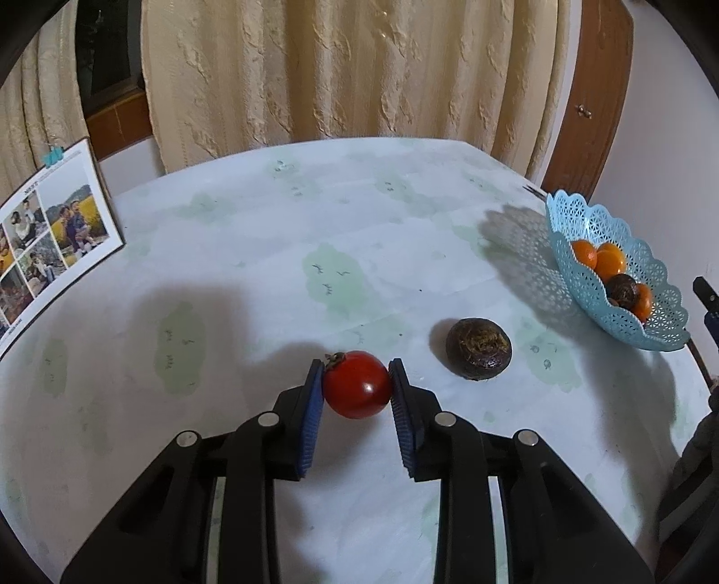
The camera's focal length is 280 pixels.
What depth would a depth sensor at the camera report for pixel 249,307? Round it. Write numbers in words. Eighteen centimetres
Please tell me the depth of pixel 561,454 as seen from the camera. Round it. Write numbers in words. Eleven centimetres
what is distance of pixel 228,208 to the camera
Round it. Write numbers in words. Twenty-seven centimetres
Relative to pixel 435,520, how far back does pixel 161,400 sit? Round it. Write numbers in words. Three centimetres
How far away from the viewer does pixel 348,156 sit? Round it. Write numbers in words. Thirty-six centimetres
Pixel 345,336 — depth? Round it. Write numbers in words. Seventeen centimetres
What's the 3D distance pixel 249,307 to pixel 345,336? Round it. Write numbers in words. Seven centimetres
